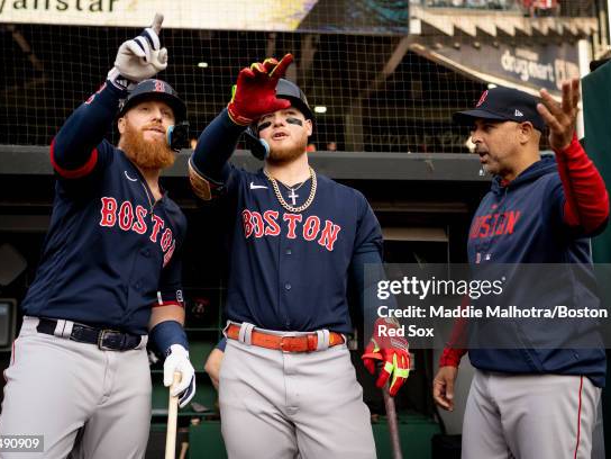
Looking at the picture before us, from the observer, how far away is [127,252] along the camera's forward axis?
260 cm

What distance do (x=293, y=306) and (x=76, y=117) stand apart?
1.07 metres

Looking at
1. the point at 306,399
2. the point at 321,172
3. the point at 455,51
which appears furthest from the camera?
the point at 455,51

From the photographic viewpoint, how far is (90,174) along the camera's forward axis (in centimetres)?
254

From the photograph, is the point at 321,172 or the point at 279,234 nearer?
the point at 279,234

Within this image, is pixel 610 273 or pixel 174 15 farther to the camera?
pixel 174 15

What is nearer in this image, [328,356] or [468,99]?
[328,356]

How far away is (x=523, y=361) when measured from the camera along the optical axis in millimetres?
2501

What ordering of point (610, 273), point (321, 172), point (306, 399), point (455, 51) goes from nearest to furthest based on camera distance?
point (306, 399), point (610, 273), point (321, 172), point (455, 51)

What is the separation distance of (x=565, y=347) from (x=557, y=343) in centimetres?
3

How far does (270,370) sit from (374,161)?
3.43 m

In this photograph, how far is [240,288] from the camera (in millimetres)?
2622

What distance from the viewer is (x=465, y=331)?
300 cm

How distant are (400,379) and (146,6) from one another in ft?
17.4

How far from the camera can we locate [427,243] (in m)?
7.16

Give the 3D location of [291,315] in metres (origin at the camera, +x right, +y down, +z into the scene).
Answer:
(-0.05, 0.34, 2.53)

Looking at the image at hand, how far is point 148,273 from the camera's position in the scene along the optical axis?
265 cm

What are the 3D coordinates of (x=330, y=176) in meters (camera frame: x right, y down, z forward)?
(0.22, -0.46, 5.59)

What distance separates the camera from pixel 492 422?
2.65 metres

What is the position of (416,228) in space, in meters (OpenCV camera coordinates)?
(1.16, -0.01, 6.81)

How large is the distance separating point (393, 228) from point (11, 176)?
3.62 m

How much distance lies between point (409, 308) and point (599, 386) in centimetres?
261

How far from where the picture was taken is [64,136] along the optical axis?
236 cm
